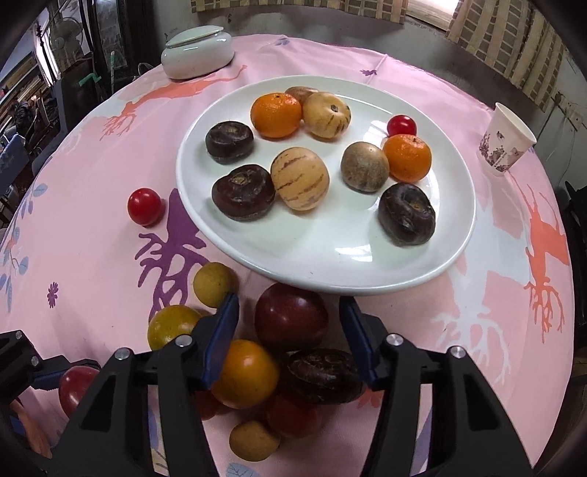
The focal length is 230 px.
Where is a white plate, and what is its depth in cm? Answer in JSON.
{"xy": [333, 249], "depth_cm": 14.7}
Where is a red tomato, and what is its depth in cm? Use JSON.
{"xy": [145, 207], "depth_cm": 14.5}
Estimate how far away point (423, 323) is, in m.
0.127
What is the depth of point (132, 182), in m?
0.182
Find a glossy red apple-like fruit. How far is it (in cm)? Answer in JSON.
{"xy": [290, 315], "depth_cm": 10.2}
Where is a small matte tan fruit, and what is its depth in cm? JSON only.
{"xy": [300, 178], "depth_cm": 12.9}
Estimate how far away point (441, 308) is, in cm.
13.2
